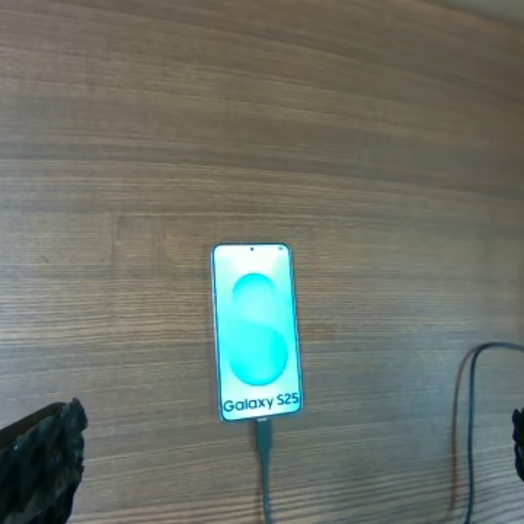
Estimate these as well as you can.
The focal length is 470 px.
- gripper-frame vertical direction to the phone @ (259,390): Down.
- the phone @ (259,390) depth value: 38.7 centimetres.
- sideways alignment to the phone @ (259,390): Left: 3.9 centimetres.
